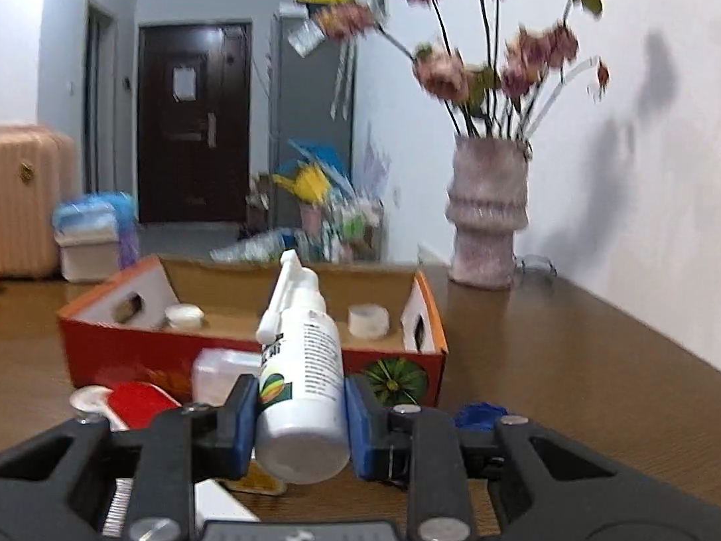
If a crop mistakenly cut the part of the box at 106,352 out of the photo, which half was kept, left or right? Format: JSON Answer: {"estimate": "right"}
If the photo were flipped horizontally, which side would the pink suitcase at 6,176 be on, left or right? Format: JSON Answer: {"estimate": "right"}
